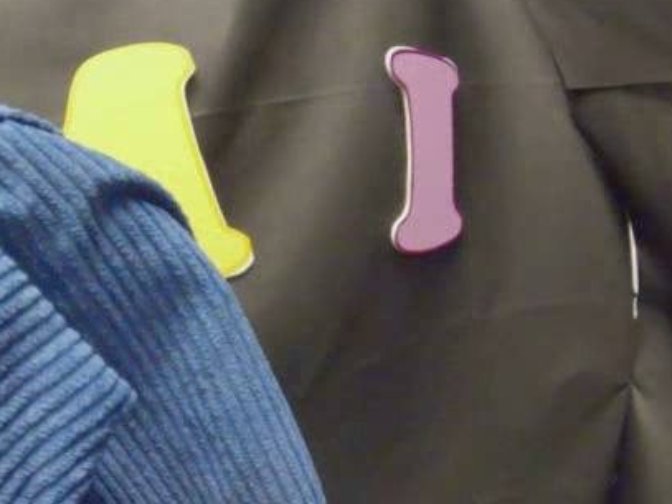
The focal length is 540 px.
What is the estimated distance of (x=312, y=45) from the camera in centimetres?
60.1

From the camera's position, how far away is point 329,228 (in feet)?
1.971

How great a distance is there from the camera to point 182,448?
9.9 cm

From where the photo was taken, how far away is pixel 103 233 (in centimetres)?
9.2

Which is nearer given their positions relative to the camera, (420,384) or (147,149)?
(147,149)

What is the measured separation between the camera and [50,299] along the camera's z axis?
0.286 feet

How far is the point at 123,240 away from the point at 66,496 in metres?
0.056

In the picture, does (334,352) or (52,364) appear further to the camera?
(334,352)

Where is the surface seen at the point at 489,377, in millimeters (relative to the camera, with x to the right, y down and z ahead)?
(241, 188, 756)

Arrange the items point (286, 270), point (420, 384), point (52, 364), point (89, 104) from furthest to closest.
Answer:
point (420, 384), point (286, 270), point (89, 104), point (52, 364)

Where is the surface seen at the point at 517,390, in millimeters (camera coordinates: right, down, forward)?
(299, 213, 776)

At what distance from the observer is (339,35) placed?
61.9 cm

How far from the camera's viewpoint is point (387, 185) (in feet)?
2.098

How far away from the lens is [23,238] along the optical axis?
0.083 meters

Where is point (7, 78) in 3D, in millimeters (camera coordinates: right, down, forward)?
(-298, -219, 437)

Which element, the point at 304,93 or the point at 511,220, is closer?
the point at 304,93

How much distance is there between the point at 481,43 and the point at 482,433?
2.128ft

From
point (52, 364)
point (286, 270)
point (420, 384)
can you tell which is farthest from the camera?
point (420, 384)

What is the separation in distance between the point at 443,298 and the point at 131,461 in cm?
64.4

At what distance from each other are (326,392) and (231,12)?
1.716 ft

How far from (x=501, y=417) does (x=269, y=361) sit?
0.418m

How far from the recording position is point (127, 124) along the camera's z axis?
483 millimetres

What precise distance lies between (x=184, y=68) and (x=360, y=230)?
0.277 m
